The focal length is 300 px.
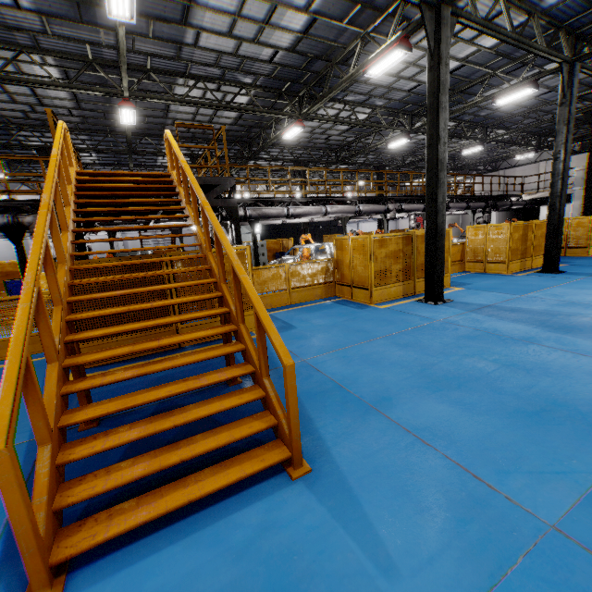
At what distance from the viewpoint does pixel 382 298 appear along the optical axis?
9969 mm

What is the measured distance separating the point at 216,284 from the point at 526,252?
49.9 feet

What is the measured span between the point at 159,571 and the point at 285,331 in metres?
5.60

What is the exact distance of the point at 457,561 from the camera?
7.06ft

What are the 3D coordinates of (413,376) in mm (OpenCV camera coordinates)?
(1929, 1319, 4879)

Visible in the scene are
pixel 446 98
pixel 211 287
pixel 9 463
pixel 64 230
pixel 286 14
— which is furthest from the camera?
pixel 286 14

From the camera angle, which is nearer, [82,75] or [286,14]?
[286,14]

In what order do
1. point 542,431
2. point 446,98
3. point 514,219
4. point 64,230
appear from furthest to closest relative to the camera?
1. point 514,219
2. point 446,98
3. point 64,230
4. point 542,431

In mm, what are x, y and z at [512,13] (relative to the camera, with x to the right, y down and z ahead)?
(7317, -9532, 9984)

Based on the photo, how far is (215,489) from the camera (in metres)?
2.72

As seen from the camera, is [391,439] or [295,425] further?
[391,439]

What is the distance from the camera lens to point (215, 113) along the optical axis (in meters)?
15.8

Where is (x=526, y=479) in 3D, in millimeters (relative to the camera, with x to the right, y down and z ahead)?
(2172, 1728, 2785)

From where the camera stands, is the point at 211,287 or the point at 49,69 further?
the point at 49,69

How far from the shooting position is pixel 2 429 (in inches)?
78.2

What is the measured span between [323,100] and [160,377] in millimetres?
12836

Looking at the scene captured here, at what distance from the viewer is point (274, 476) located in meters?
3.04

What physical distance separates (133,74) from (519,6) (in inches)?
543

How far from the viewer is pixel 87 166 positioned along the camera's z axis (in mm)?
23031

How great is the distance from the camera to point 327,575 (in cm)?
213

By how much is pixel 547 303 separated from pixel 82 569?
10772 millimetres

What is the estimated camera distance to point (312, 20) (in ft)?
31.5

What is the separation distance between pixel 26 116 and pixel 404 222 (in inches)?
1783
